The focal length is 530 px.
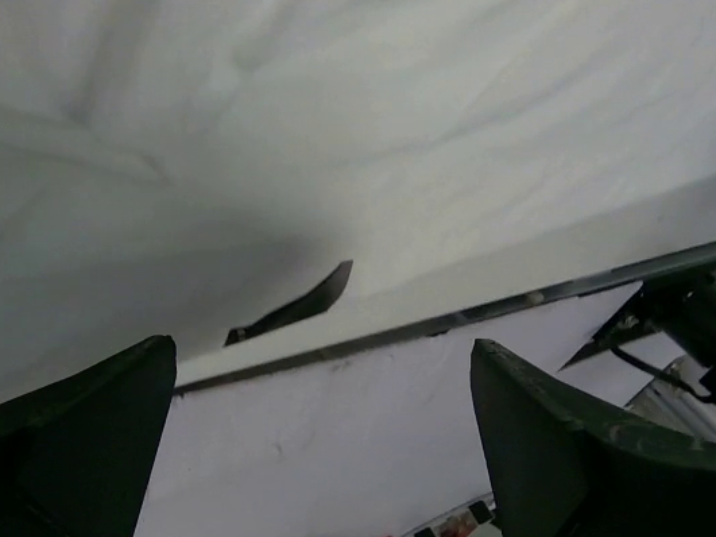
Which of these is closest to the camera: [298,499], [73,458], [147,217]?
[73,458]

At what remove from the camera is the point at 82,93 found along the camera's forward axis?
11.9cm

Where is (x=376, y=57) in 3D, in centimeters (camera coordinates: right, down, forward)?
(0.5, -6.0, 15.4)

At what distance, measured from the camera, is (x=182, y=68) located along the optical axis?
0.128 meters

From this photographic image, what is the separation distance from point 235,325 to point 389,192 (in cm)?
7.9

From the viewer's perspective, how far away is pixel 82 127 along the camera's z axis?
125 millimetres

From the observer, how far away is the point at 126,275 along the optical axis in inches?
6.36

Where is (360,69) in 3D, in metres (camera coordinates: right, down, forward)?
(0.001, -0.057, 0.154)

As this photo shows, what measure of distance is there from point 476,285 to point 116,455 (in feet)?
0.714

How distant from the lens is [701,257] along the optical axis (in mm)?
457

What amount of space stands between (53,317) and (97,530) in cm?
8.0

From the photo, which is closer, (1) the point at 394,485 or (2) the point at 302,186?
(2) the point at 302,186

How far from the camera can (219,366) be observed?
219mm

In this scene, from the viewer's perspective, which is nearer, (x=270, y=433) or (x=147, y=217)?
(x=147, y=217)

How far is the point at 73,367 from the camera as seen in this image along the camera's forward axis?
6.97 inches

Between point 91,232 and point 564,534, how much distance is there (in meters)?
0.135

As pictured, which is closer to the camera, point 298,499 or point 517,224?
point 517,224

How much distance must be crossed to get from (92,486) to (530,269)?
0.867ft

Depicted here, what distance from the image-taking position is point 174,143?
14.0 cm

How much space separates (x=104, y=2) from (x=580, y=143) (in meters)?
0.202

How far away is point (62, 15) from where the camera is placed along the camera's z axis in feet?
0.352

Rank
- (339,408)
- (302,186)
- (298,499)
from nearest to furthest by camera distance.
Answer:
1. (302,186)
2. (339,408)
3. (298,499)

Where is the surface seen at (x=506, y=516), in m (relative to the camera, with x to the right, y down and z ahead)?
(0.033, 0.055, 0.116)
